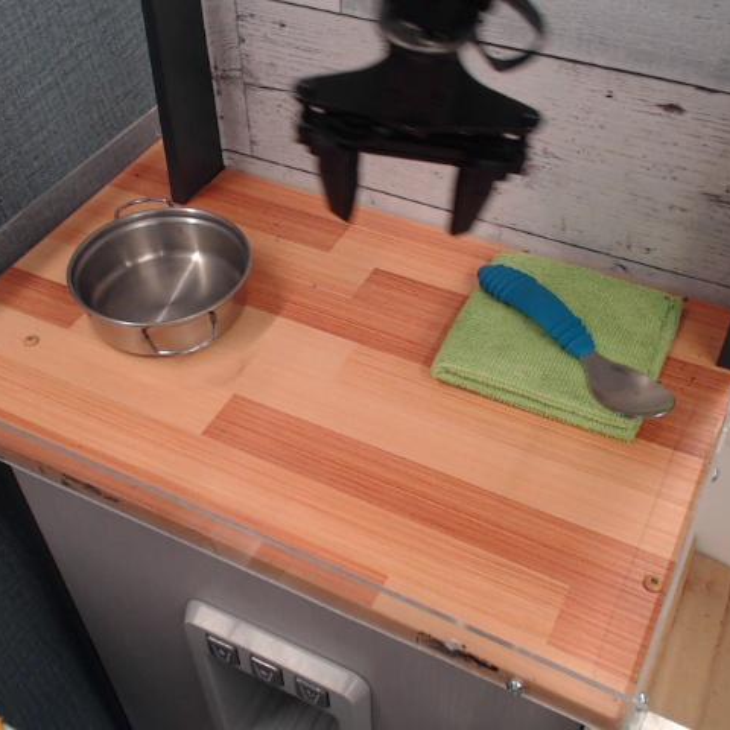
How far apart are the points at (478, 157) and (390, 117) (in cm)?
4.2
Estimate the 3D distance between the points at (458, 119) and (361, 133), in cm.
4.4
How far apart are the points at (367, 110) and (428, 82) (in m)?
0.031
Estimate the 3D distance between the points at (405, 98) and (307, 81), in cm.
4.6
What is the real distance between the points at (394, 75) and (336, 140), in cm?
4.3
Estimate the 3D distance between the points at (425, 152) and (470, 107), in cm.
2.9
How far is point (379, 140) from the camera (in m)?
0.400
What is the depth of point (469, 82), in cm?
39.2
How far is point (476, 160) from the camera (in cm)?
39.3
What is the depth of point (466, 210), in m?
0.418
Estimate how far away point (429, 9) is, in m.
0.330
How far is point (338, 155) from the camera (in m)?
0.398
